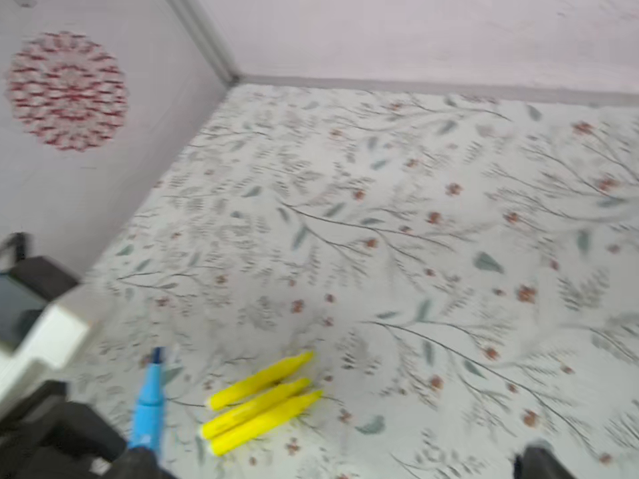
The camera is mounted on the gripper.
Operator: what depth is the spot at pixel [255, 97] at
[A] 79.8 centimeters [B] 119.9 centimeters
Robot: [A]
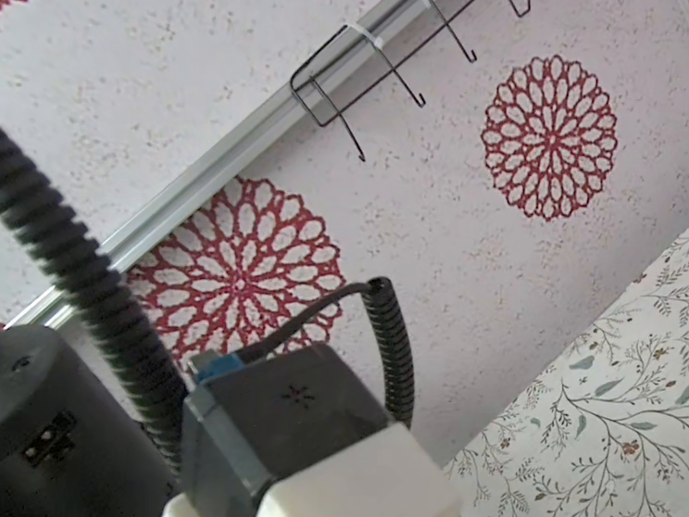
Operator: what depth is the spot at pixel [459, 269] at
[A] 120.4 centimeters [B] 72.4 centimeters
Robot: [B]
